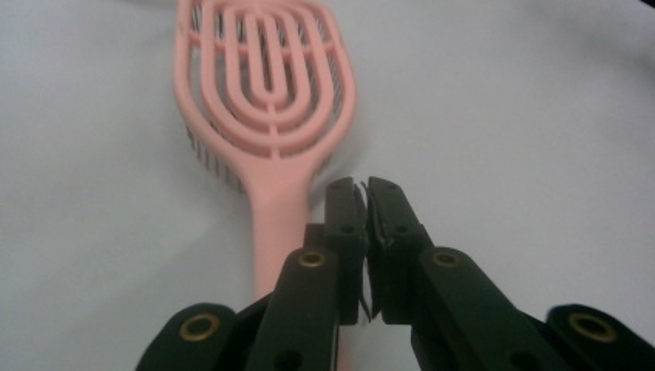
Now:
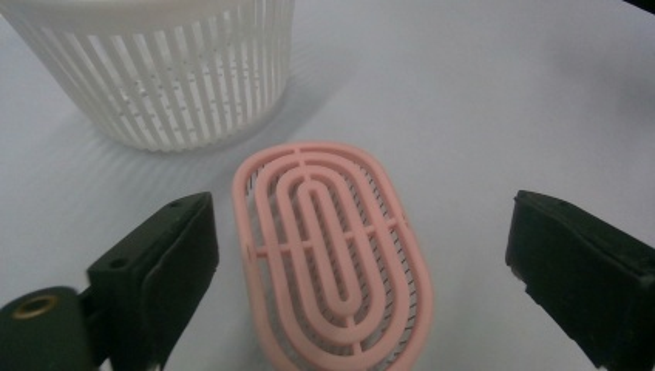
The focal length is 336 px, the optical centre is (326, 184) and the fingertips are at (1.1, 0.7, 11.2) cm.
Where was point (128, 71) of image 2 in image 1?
out of view
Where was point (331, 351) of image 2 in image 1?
[246, 124]
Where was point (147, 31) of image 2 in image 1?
out of view
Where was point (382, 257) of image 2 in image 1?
[315, 76]
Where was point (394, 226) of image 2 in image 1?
[331, 50]
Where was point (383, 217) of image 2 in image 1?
[322, 42]
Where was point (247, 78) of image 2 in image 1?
out of view
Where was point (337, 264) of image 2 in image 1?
[269, 68]
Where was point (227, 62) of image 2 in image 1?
out of view
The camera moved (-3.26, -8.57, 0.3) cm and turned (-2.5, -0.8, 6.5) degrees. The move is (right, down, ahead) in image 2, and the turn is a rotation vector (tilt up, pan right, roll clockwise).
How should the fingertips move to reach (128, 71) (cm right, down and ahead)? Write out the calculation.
Same point in image 1: out of view, so can't triangulate
Estimated depth: about 13.4 cm
Right of the camera = (x - centre x) * depth / focal length = (128 - 326) * 13.4 / 336 = -7.9 cm
Down from the camera = (y - centre y) * depth / focal length = (71 - 184) * 13.4 / 336 = -4.5 cm
From the fingertips = (right, down, depth) - fingertips = (-7.9, -4.5, 13.4) - (1.1, 0.7, 11.2) = (-9.0, -5.2, 2.2) cm
Between the fingers? no
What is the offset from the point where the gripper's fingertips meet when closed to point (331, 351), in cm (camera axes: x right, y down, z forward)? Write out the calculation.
Same point in image 1: (246, 124)
Lens distortion: small
Without the rotation = (246, 124) rotated by (2.5, 0.8, -6.5) degrees = (243, 118)
Parallax in y = 118 - 351 = -233 px
Pixels from centre = 118 - 184 = -66 px
Depth = (focal length * move down - pixels from centre * move ahead) / parallax = (336 * (-8.57) - (-66) * 0.3) / (-233) = (-2879.52 - (-19.8)) / (-233) = -2859.72 / (-233) = 12.3 cm
Right of the camera = (x - centre x) * depth / focal length = (331 - 326) * 12.3 / 336 = 0.2 cm
Down from the camera = (y - centre y) * depth / focal length = (351 - 184) * 12.3 / 336 = 6.1 cm
From the fingertips = (right, down, depth) - fingertips = (0.2, 6.1, 12.3) - (1.1, 0.7, 11.2) = (-0.9, 5.4, 1.1) cm
Between the fingers? no
